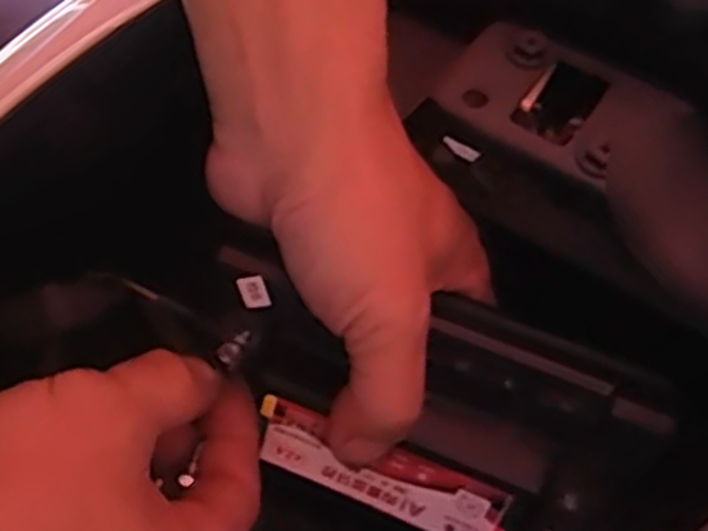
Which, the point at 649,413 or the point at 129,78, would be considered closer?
the point at 649,413

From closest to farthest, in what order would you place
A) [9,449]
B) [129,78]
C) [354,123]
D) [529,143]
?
[9,449], [354,123], [529,143], [129,78]

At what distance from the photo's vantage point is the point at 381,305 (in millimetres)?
260

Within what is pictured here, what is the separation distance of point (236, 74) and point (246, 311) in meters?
0.08

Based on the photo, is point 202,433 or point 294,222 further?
point 202,433

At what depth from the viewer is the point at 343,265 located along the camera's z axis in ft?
0.85

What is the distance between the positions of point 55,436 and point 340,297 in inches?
3.47

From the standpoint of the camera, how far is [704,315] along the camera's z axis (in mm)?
304

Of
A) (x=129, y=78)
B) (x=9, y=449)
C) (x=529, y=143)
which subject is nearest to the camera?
(x=9, y=449)

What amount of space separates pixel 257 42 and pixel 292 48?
10 millimetres

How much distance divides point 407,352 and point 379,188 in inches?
1.86

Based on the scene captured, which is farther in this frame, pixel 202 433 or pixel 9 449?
pixel 202 433

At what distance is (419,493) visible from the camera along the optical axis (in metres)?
0.30

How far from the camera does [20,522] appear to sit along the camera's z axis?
0.699 ft

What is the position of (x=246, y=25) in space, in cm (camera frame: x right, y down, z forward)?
(-3.0, -6.7, 24.7)

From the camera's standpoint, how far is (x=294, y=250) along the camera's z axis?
26.5 centimetres

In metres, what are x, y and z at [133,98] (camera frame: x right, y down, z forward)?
(-0.089, -0.068, 0.356)

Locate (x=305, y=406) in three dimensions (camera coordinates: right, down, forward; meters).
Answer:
(-0.017, 0.045, 0.298)

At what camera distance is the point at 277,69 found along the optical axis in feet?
0.82

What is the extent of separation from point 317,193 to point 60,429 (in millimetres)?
95

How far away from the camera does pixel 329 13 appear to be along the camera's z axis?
0.25 meters

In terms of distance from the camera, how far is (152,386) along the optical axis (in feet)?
0.82
